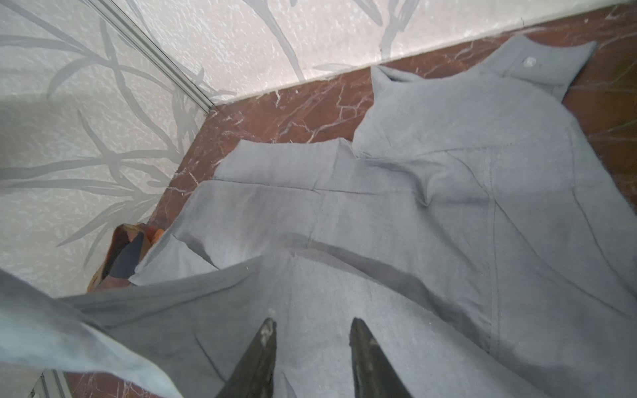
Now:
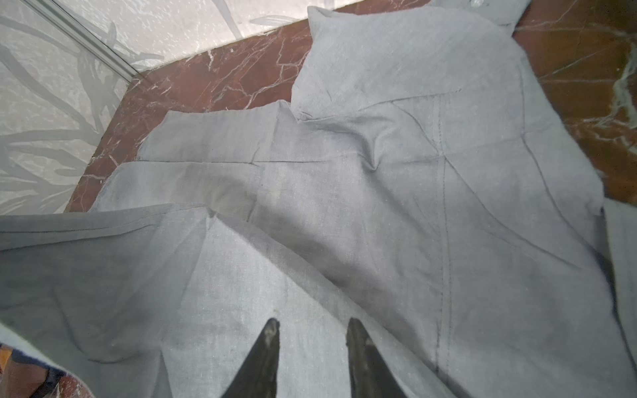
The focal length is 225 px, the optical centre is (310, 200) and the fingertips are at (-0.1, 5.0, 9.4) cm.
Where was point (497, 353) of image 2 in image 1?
[545, 383]
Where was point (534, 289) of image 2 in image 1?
[582, 330]
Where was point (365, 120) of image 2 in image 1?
[420, 163]
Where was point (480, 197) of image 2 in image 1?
[529, 241]
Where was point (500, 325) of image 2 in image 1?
[548, 358]
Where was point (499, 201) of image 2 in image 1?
[548, 246]
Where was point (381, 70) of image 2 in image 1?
[437, 124]
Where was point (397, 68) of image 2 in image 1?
[452, 124]
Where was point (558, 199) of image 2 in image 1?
[606, 250]
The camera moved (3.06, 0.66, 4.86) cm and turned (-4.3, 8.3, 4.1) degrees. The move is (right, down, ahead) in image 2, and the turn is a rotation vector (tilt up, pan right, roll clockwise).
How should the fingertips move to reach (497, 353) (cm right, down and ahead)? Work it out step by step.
In image 1: (545, 383)
Lens distortion: small, but non-square pixels can throw off triangulation
Estimated depth ≈ 14.2 cm
Right of the camera ≈ 11.9 cm
Down from the camera ≈ 9.1 cm
Offset = (right, down, depth) - fingertips = (11.9, 9.1, 14.2) - (-0.1, 5.0, 9.4) = (12.0, 4.1, 4.8) cm
Between the fingers? no
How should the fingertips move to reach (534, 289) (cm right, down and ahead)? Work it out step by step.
In image 1: (582, 330)
Lens distortion: small
With the camera's turn undone = (582, 330) rotated by (4.3, -8.3, -4.1) degrees = (513, 277)
Shift in x = 513 - 534 = -21 px
Pixels from centre = 513 - 310 = 203 px
Depth = (focal length × move right - pixels from centre × move ahead) / shift = (225 × 3.06 - 203 × 4.86) / (-21) = (688.5 - 986.58) / (-21) = -298.08 / (-21) = 14.2 cm
Right of the camera ≈ 14.2 cm
Down from the camera ≈ 5.2 cm
Offset = (right, down, depth) - fingertips = (14.2, 5.2, 14.2) - (-0.1, 5.0, 9.4) = (14.3, 0.2, 4.8) cm
Between the fingers? no
